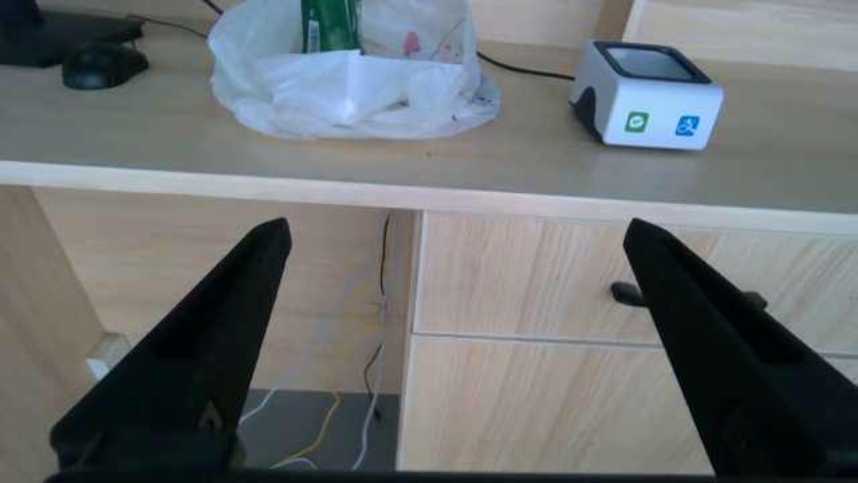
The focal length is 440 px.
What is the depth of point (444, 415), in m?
0.468
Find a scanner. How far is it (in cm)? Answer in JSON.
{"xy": [648, 95], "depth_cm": 35.1}
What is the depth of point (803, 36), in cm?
71.1
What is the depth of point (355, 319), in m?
1.010
